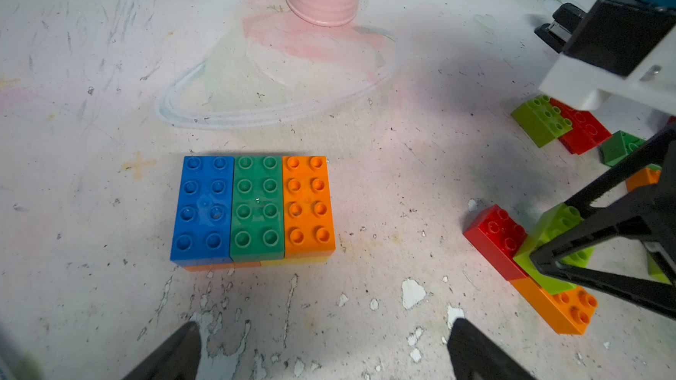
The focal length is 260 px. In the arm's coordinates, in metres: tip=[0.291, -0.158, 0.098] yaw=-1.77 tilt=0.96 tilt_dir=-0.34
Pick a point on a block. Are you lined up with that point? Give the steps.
Block: pixel (493, 233)
Spot straight below the gripper: (299, 321)
Offset right in the picture ≈ 0.146 m
Offset up in the picture ≈ 0.056 m
Picture right, in the arm's axes = (cos(yaw), sin(yaw)) = (cos(-1.77), sin(-1.77)) = (-0.198, -0.980)
Picture up, in the arm's axes = (-sin(yaw), cos(yaw)) = (0.980, -0.198)
Move = offset right × picture right + offset up × picture up = 0.146 × (-0.198, -0.980) + 0.056 × (0.980, -0.198) = (0.026, -0.154) m
Goal = tip + move = (0.291, -0.158) + (0.026, -0.154) = (0.317, -0.312) m
Length of the move = √(0.026² + (-0.154)²) = 0.156 m
Lined up (within 0.02 m)? 0.156 ≥ 0.02, so no
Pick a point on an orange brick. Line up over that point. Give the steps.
Orange brick: pixel (306, 196)
Spot straight below the gripper: (299, 321)
Offset right in the picture ≈ -0.002 m
Offset up in the picture ≈ 0.069 m
Picture right, in the arm's axes = (cos(yaw), sin(yaw)) = (cos(-1.77), sin(-1.77)) = (-0.198, -0.980)
Picture up, in the arm's axes = (-sin(yaw), cos(yaw)) = (0.980, -0.198)
Move = offset right × picture right + offset up × picture up = -0.002 × (-0.198, -0.980) + 0.069 × (0.980, -0.198) = (0.068, -0.012) m
Goal = tip + move = (0.291, -0.158) + (0.068, -0.012) = (0.359, -0.170) m
Length of the move = √(0.068² + (-0.012)²) = 0.069 m
Lined up before the move (within 0.02 m)? 0.069 ≥ 0.02, so no
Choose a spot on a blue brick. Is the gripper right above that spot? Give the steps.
Blue brick: pixel (202, 231)
Spot straight below the gripper: (299, 321)
Offset right in the picture ≈ -0.063 m
Offset up in the picture ≈ 0.045 m
Picture right, in the arm's axes = (cos(yaw), sin(yaw)) = (cos(-1.77), sin(-1.77)) = (-0.198, -0.980)
Picture up, in the arm's axes = (-sin(yaw), cos(yaw)) = (0.980, -0.198)
Move = offset right × picture right + offset up × picture up = -0.063 × (-0.198, -0.980) + 0.045 × (0.980, -0.198) = (0.057, 0.053) m
Goal = tip + move = (0.291, -0.158) + (0.057, 0.053) = (0.348, -0.105) m
Length of the move = √(0.057² + 0.053²) = 0.078 m
Lined up (within 0.02 m)? 0.078 ≥ 0.02, so no
